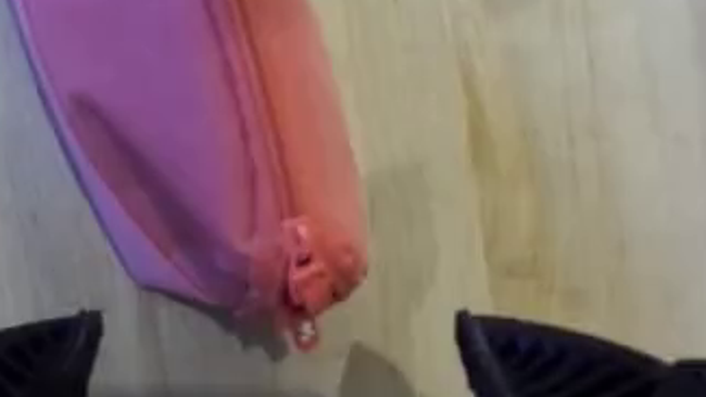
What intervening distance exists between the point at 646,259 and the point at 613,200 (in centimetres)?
2.9

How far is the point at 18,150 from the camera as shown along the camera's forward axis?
25.4 cm

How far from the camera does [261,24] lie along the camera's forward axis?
7.75 inches

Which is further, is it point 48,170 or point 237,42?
point 48,170

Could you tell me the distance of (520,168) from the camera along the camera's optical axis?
1.072ft

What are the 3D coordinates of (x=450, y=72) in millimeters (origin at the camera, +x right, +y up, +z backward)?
(37, 48, -319)

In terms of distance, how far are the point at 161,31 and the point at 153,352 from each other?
11.7 cm

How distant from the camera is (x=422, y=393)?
29.9 cm

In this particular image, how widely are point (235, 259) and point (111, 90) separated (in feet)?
0.18

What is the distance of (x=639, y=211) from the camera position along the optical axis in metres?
0.35

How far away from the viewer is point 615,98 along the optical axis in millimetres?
348

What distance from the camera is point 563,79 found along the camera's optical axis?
0.34m

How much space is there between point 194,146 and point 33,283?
0.09 m

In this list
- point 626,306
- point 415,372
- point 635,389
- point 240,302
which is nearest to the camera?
point 635,389

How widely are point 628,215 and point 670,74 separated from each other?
6.6 centimetres

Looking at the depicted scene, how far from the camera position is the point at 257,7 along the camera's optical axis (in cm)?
19.7

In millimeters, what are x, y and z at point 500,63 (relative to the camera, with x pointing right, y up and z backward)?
(58, 53, -329)

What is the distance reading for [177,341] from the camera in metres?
0.27

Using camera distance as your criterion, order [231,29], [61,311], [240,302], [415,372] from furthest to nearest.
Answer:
[415,372]
[61,311]
[240,302]
[231,29]

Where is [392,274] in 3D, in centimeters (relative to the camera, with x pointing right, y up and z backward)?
(1.4, -2.9, -30.0)

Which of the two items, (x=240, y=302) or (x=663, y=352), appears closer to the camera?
(x=240, y=302)

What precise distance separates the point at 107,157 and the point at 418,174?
0.13 metres

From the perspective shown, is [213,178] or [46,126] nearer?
[213,178]
